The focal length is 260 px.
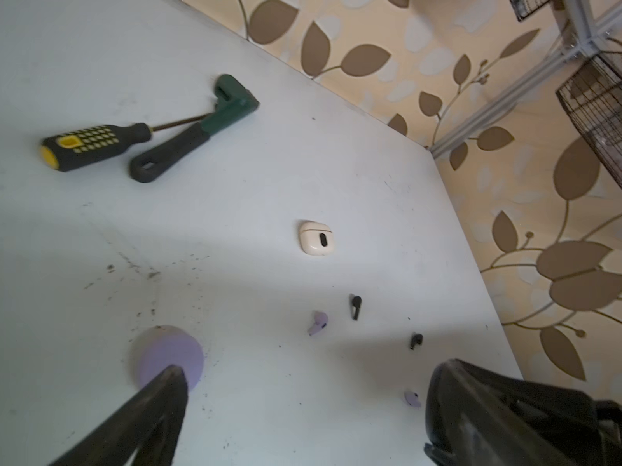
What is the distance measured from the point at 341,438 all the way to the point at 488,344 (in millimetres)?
452

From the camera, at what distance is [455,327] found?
515 mm

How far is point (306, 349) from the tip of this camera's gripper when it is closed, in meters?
0.225

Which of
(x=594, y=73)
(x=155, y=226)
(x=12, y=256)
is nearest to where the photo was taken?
(x=12, y=256)

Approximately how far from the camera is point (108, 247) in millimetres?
234

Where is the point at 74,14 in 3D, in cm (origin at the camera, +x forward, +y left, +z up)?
(30.9, 27.7, 24.0)

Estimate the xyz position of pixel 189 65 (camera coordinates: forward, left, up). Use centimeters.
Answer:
(38.4, 17.7, 23.0)

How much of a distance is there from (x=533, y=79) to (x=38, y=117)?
1.000 meters

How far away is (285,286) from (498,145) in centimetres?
79.6

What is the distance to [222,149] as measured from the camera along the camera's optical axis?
0.355m

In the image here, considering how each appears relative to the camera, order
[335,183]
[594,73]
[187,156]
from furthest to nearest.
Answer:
[594,73] > [335,183] > [187,156]

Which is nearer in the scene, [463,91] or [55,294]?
[55,294]

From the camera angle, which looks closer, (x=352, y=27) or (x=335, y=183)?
(x=335, y=183)

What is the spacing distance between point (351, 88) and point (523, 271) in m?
0.630

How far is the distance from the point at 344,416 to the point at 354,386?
3.5 centimetres

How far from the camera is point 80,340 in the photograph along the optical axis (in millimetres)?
200

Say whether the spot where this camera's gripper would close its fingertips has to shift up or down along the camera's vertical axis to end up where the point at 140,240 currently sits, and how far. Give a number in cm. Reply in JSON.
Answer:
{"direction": "up", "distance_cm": 4.4}

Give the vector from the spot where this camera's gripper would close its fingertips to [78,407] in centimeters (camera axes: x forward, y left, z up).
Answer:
(9.1, 16.4, -6.4)

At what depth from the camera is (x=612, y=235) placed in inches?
22.03

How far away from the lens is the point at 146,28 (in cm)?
36.5

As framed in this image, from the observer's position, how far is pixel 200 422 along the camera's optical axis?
22.1cm

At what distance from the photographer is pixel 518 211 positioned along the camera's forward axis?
70.2 cm

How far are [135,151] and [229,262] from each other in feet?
0.490

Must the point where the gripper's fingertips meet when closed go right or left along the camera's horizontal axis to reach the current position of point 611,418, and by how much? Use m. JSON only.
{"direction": "right", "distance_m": 0.187}

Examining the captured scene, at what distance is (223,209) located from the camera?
1.043 ft

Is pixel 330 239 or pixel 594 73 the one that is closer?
pixel 330 239

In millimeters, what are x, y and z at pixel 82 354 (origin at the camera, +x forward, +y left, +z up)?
(197, 171, -85)
